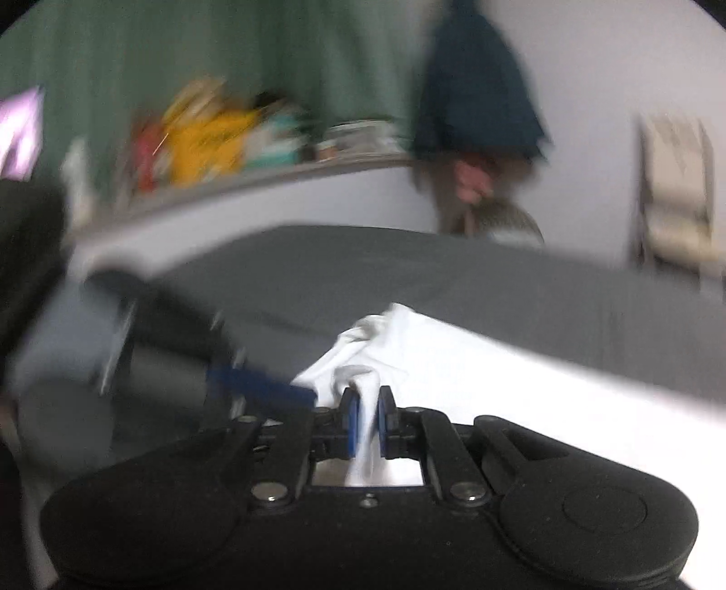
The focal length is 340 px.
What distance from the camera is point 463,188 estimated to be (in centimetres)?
122.9

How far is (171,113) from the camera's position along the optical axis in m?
0.81

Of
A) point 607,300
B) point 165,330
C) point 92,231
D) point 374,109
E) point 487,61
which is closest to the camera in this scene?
point 165,330

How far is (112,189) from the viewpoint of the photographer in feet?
2.56

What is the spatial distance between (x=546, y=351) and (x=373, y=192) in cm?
100.1

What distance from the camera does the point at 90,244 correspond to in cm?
45.1

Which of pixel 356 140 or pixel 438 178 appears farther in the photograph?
pixel 438 178

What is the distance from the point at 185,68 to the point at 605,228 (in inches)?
75.20

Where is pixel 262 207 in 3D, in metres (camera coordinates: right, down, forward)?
(-0.262, -0.263, 0.772)

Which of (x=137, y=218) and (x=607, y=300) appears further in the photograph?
(x=137, y=218)

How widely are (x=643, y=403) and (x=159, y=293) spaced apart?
302mm

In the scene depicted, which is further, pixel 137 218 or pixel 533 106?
pixel 533 106

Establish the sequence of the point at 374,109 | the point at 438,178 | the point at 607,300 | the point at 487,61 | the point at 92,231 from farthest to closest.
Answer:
the point at 438,178 > the point at 374,109 > the point at 487,61 > the point at 92,231 > the point at 607,300

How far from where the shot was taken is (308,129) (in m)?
1.28

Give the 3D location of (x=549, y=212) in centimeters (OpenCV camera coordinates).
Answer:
(84.3, -47.9, 137.4)

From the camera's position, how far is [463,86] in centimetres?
99.2

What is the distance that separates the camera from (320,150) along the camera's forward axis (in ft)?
3.94

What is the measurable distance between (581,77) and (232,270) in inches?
61.64

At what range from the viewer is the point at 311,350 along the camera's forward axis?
11.37 inches

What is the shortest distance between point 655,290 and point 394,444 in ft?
1.48

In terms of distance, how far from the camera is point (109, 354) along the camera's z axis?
3.46 inches

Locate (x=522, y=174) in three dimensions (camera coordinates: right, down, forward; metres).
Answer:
(0.710, -0.656, 1.366)

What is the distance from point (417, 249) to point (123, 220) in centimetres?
54.5
